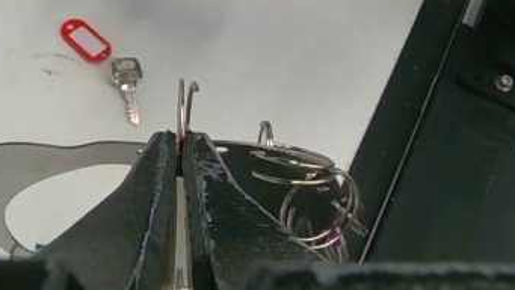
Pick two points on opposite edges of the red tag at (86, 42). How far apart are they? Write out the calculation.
Actual size ≈ 4.6 cm
Edge pixels: (63, 23), (107, 58)
Size in pixels = √((107 - 63)² + (58 - 23)²) = 56 px
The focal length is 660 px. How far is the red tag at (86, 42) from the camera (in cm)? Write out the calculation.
Distance = focal length · actual size / size in pixels = 660 · 4.6 / 56 = 54.2 cm
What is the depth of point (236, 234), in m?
0.09
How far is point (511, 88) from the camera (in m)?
0.53
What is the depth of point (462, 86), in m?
0.53
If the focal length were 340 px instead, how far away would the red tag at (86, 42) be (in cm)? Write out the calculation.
Distance = focal length · actual size / size in pixels = 340 · 4.6 / 56 = 27.9 cm
